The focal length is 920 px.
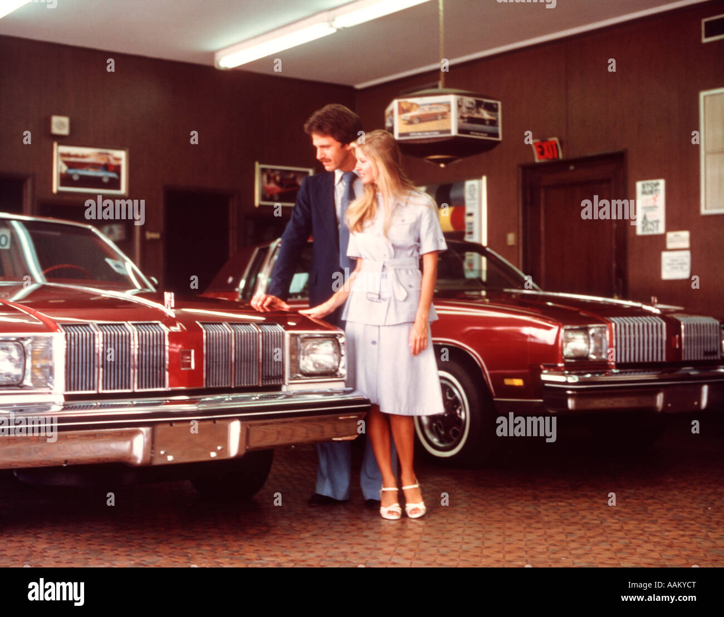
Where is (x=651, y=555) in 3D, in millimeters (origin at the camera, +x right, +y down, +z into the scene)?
(1115, 953, 3543)

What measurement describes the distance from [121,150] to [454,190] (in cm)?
408

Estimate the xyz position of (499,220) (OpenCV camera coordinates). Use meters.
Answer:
(1.63, -1.05, 10.91)

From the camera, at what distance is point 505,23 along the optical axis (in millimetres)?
9711

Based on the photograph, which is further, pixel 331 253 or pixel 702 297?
pixel 702 297

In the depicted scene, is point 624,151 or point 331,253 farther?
point 624,151

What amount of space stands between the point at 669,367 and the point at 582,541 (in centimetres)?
173

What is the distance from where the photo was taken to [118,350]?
3.28 metres

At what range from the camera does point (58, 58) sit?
10445 millimetres

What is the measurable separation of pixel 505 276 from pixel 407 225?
240 cm

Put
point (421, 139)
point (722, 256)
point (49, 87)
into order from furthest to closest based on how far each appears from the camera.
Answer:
point (49, 87) → point (722, 256) → point (421, 139)

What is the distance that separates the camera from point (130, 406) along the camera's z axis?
10.6ft

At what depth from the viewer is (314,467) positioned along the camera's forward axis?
5535mm

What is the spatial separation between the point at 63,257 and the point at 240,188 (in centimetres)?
732

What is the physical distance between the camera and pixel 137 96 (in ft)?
36.3

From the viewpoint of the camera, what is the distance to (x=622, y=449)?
6.13 m

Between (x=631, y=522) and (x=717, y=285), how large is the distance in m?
5.15

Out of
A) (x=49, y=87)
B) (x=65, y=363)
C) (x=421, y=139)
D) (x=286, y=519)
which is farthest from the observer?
(x=49, y=87)

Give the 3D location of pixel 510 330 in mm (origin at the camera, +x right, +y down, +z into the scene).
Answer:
(819, 120, 5074)

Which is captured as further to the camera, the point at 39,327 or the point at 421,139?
the point at 421,139

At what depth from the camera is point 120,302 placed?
148 inches

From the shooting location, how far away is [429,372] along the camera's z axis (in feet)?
13.5

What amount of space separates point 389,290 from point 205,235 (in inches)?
318
